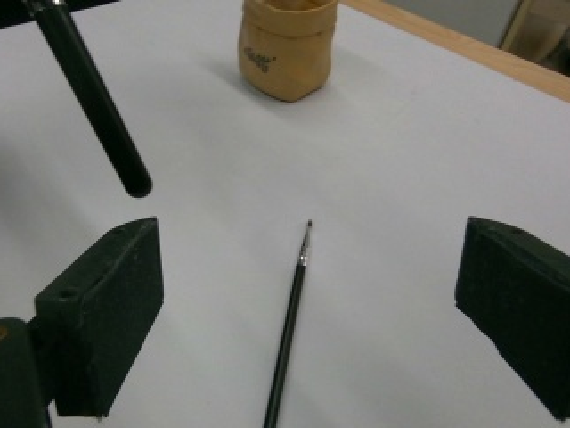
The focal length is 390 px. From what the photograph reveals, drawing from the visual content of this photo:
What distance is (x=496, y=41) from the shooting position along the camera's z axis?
4.265 ft

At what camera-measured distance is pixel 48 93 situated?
1.102 feet

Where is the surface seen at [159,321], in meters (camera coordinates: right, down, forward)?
(-0.066, 0.057, 0.202)

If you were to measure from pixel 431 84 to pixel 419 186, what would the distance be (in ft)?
0.47

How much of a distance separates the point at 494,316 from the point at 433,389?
0.12 m

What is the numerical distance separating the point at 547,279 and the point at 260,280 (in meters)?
0.16

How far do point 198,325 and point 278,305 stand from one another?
0.04 metres

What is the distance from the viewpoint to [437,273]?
229 mm

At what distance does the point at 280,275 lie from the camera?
8.83 inches

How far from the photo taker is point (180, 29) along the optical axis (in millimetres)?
430

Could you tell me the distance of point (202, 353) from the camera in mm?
192

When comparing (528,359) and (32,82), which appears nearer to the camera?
(528,359)

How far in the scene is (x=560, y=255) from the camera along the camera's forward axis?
8.0 centimetres

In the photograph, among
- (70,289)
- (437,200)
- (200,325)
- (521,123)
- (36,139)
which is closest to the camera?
(70,289)

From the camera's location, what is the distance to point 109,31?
0.42 metres

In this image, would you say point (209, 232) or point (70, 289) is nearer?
point (70, 289)

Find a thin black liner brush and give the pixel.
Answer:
[291,312]

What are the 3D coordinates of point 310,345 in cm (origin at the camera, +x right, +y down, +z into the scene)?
(1.3, 6.7, 19.8)
